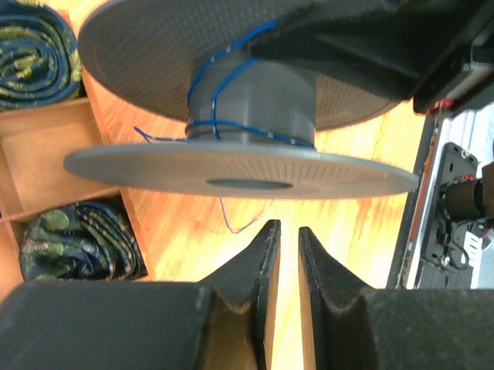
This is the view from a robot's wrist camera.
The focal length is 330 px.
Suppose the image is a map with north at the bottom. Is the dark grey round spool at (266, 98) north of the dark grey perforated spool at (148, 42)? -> Yes.
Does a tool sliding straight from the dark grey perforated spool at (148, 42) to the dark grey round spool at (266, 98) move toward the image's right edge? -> Yes.
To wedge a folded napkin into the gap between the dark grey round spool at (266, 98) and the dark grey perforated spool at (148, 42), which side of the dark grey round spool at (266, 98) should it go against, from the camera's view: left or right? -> Left.
